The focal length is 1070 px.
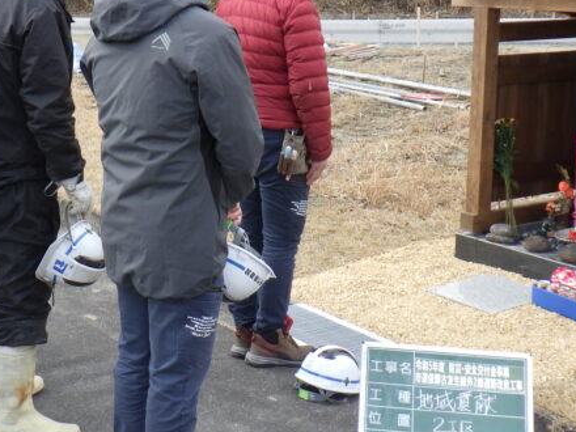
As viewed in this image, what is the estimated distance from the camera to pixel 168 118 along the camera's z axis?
2.58 metres

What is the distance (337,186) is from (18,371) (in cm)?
357

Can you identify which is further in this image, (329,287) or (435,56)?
(435,56)

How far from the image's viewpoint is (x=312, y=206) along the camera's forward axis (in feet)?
20.6

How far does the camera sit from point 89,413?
12.0 feet

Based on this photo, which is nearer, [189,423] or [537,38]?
[189,423]

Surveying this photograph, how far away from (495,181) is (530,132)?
0.33 metres

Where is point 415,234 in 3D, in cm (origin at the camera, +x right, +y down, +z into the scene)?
(66, 10, 568)

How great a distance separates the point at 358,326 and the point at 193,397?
1.67m

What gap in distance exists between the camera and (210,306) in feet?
8.93

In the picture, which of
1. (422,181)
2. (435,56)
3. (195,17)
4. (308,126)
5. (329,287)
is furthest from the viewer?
(435,56)

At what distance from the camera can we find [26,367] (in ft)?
10.9

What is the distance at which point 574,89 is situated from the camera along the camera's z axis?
5.54 m

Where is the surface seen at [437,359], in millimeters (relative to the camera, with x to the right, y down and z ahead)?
(408, 393, 2999)

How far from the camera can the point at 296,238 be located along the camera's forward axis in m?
3.95

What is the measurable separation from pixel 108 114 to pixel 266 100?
1.20 metres

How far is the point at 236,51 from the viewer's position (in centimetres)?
261

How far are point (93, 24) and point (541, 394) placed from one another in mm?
1864

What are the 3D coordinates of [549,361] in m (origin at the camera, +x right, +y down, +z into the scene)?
(0.91, 0.51, 3.86)

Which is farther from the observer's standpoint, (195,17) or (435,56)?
(435,56)

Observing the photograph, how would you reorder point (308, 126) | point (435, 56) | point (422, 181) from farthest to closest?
point (435, 56) → point (422, 181) → point (308, 126)

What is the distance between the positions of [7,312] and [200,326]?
828mm

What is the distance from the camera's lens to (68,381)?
3911 millimetres
